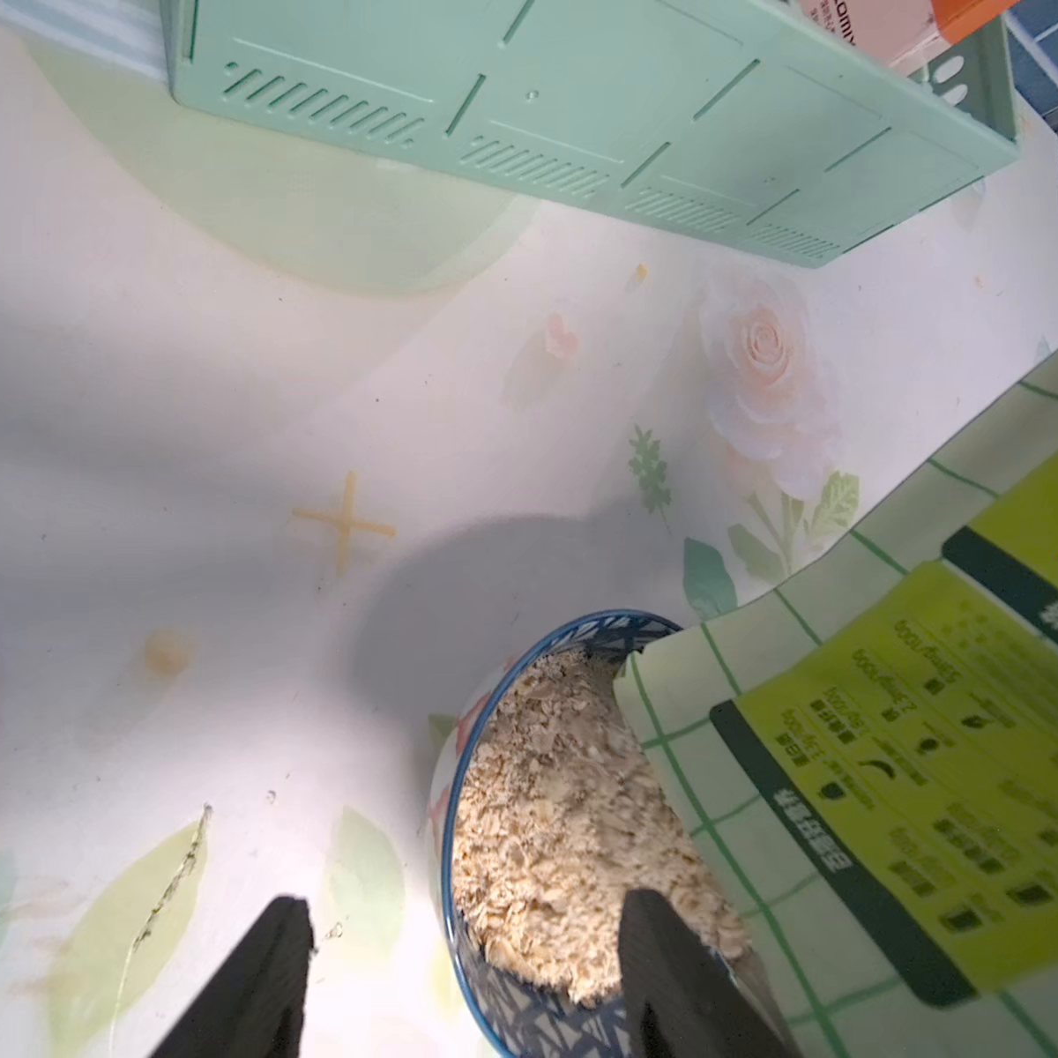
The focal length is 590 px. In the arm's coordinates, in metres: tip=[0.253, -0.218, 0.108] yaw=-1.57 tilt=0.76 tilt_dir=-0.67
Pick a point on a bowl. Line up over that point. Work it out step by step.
Bowl: at (533, 1026)
Spot straight below the gripper: (301, 775)
Error right in the image ≈ 0.065 m
Error up in the image ≈ -0.072 m
Image right, in the arm's axes = (cos(yaw), sin(yaw)) = (cos(-1.57), sin(-1.57)) = (0.001, -1.000)
Image up, in the arm's axes = (-sin(yaw), cos(yaw)) = (1.000, 0.001)
Move = error right * image right + error up * image up = 0.065 * (0.001, -1.000) + (-0.072) * (1.000, 0.001) = (-0.072, -0.065) m
Goal = tip + move = (0.253, -0.218) + (-0.072, -0.065) = (0.181, -0.283) m
Length of the move = sqrt((-0.072)^2 + (-0.065)^2) = 0.097 m
Lined up before moving (within 0.02 m)? 0.097 >= 0.02, so no
